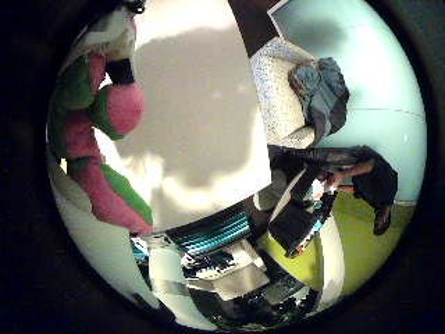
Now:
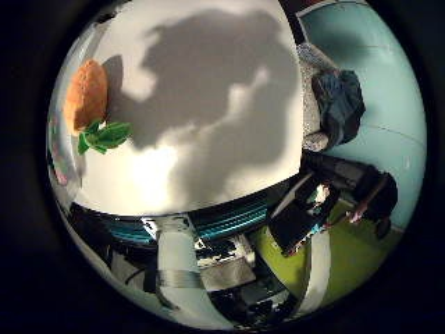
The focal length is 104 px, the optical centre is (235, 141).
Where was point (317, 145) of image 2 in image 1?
[304, 141]
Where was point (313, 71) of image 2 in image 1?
[289, 66]
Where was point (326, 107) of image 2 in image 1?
[307, 101]
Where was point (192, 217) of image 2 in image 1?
[172, 235]
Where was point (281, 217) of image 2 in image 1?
[281, 218]
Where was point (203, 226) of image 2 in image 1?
[186, 242]
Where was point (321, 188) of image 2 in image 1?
[318, 183]
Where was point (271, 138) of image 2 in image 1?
[223, 156]
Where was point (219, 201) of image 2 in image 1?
[183, 221]
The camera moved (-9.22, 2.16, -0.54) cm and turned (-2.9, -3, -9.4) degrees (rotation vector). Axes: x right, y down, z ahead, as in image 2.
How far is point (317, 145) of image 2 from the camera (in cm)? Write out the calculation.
Match in image 1: (304, 141)
Lens distortion: too large to triangulate
Depth ≈ 61.7 cm
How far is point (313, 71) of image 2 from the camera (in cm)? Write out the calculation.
Match in image 1: (289, 66)
Lens distortion: too large to triangulate
Depth ≈ 69.4 cm
